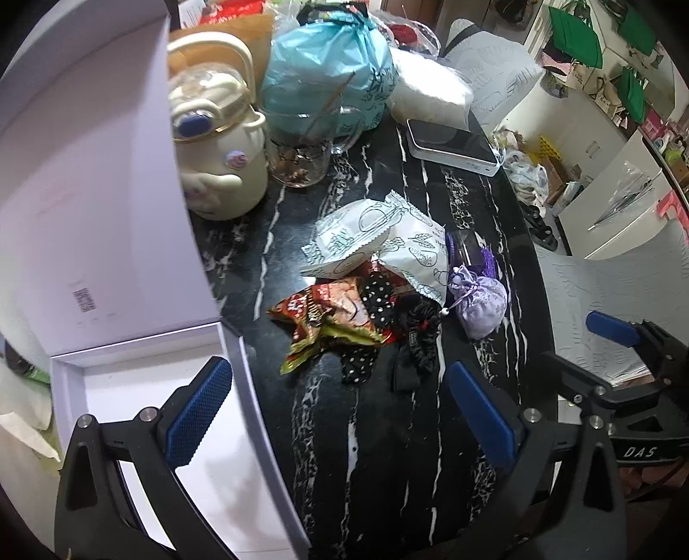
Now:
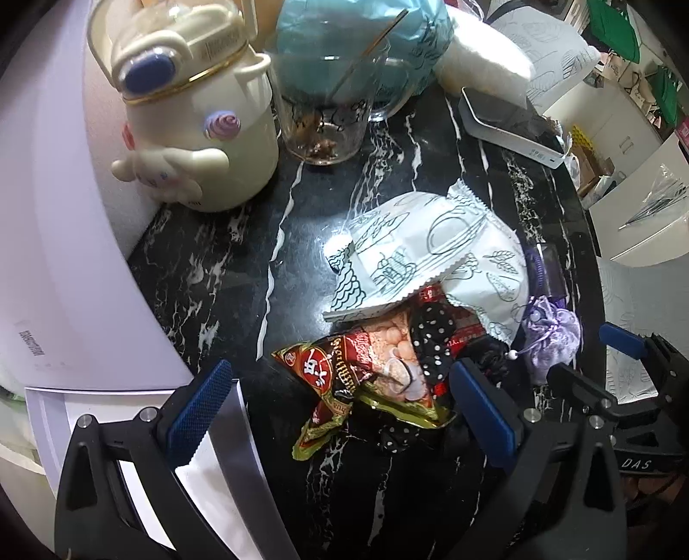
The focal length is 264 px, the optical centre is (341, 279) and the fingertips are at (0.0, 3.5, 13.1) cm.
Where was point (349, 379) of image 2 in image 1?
[317, 312]
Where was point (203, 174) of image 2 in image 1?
[225, 189]
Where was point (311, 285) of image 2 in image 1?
[293, 268]
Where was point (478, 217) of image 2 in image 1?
[391, 208]
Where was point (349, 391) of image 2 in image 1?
[317, 320]
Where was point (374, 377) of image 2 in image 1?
[333, 311]
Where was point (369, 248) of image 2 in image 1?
[326, 232]
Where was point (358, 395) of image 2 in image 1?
[324, 328]
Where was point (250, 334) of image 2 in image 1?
[250, 302]
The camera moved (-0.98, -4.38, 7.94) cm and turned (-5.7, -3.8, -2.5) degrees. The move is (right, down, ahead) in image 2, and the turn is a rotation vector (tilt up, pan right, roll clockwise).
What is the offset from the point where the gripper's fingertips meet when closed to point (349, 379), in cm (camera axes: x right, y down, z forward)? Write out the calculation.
Same point in image 1: (317, 312)
Lens distortion: small
With the camera's turn undone = (317, 312) rotated by (5.7, 3.8, 2.5) degrees = (334, 285)
Disparity in y = 285 − 379 = -94 px
Pixels from centre = 285 − 279 = 6 px
Depth = (focal length × move down − pixels from centre × move ahead) / disparity = (264 × (-4.38) − 6 × 7.94) / (-94) = (-1156.32 − 47.64) / (-94) = -1203.96 / (-94) = 12.8 cm
Right of the camera ≈ 0.4 cm
Down from the camera ≈ 5.1 cm
From the fingertips = (right, down, depth) − fingertips = (0.4, 5.1, 12.8) − (0.0, 3.5, 13.1) = (0.4, 1.6, -0.3) cm
Between the fingers? maybe
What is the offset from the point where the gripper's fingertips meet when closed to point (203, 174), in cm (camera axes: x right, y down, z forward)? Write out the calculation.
Same point in image 1: (225, 189)
Lens distortion: large, but it has little effect on this depth
With the camera's turn undone = (225, 189) rotated by (5.7, 3.8, 2.5) degrees = (246, 157)
Disparity in x = 246 − 203 = 43 px
Pixels from centre = 246 − 341 = -95 px
Depth = (focal length × move right − pixels from centre × move ahead) / disparity = (264 × (-0.98) − (-95) × 7.94) / 43 = (-258.72 − (-754.3)) / 43 = 495.58 / 43 = 11.5 cm
Right of the camera ≈ -7.1 cm
Down from the camera ≈ -5.4 cm
From the fingertips = (right, down, depth) − fingertips = (-7.1, -5.4, 11.5) − (0.0, 3.5, 13.1) = (-7.1, -8.9, -1.6) cm
Between the fingers? no
